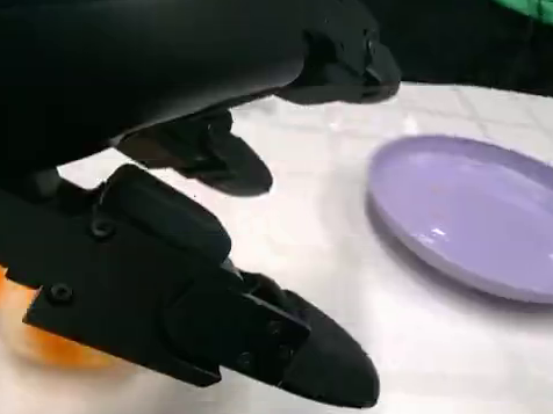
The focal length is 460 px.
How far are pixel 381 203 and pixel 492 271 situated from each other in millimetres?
85

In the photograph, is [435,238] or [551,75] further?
[551,75]

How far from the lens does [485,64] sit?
80.3cm

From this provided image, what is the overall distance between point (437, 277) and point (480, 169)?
158 mm

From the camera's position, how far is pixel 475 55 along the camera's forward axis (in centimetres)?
79.5

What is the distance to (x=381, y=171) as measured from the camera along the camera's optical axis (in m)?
0.360

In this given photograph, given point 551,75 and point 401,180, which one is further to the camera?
point 551,75

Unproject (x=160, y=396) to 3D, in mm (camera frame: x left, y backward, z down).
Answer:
(49, -202, 82)

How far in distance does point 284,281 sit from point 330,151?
177 mm

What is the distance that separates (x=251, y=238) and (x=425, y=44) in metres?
0.648

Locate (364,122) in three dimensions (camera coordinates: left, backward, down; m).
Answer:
(-0.092, -0.476, -0.090)

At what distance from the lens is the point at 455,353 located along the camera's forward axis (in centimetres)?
23.6

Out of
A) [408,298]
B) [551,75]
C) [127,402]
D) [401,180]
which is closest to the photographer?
[127,402]

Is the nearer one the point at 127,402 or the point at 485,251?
the point at 127,402

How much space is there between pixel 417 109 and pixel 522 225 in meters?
0.224

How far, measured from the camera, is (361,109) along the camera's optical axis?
502 mm

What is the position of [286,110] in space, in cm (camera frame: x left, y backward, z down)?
(-1.1, -47.5, -10.1)

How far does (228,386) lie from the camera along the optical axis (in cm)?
20.8

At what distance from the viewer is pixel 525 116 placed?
54.2cm

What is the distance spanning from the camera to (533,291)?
0.248 m

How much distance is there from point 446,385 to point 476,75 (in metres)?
0.742

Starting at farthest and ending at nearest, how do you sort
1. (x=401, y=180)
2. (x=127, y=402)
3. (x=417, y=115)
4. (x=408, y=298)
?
(x=417, y=115), (x=401, y=180), (x=408, y=298), (x=127, y=402)

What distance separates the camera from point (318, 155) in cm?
40.3
